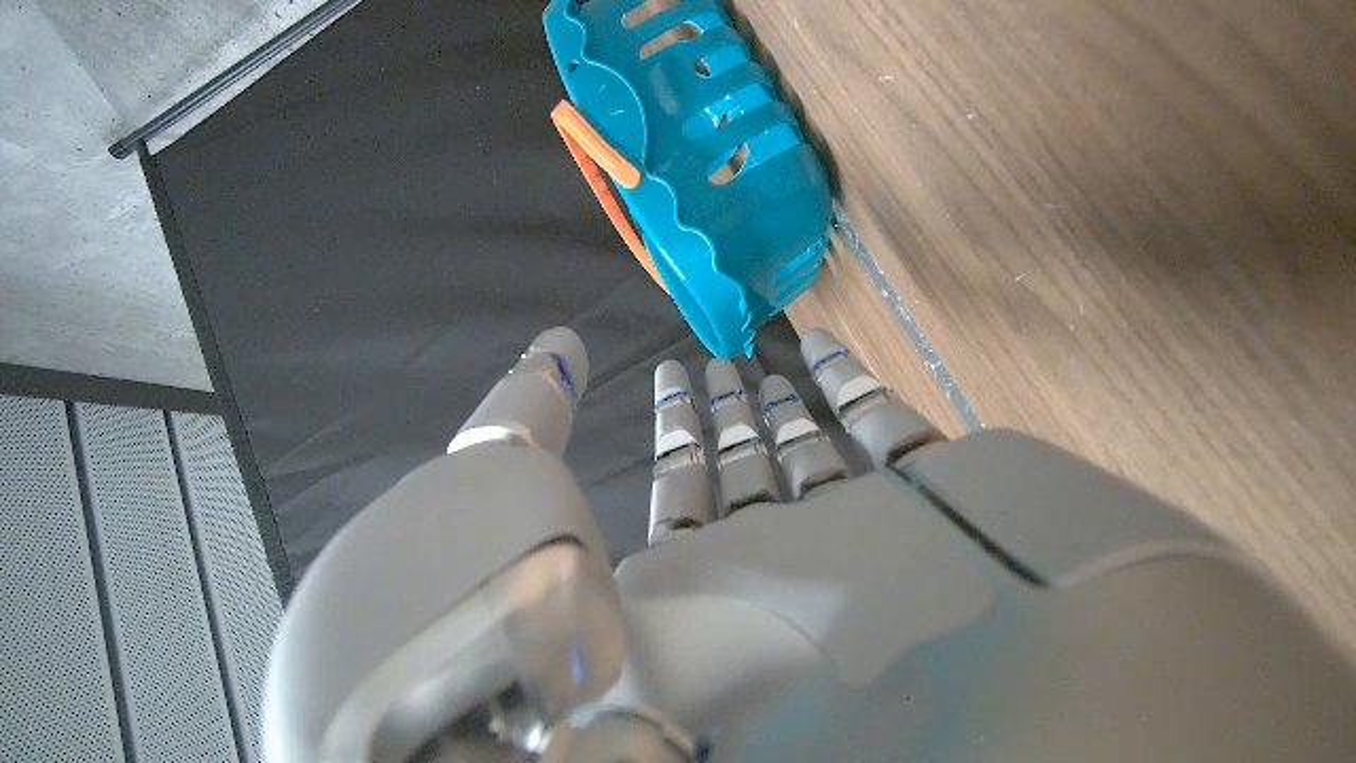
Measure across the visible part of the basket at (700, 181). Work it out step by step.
True size ≈ 10.4 cm
Edges: (617, 200), (780, 94)
Size in the image = √((780 − 617)² + (200 − 94)²) = 194 px
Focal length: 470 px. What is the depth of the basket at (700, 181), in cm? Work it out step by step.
Distance = focal length × true size ÷ size in the image = 470 × 10.4 ÷ 194 = 25.2 cm
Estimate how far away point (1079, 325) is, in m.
0.147
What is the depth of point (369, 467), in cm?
69.0
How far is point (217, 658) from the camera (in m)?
1.152
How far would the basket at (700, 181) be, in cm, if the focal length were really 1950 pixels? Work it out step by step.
Distance = focal length × true size ÷ size in the image = 1950 × 10.4 ÷ 194 = 104.5 cm
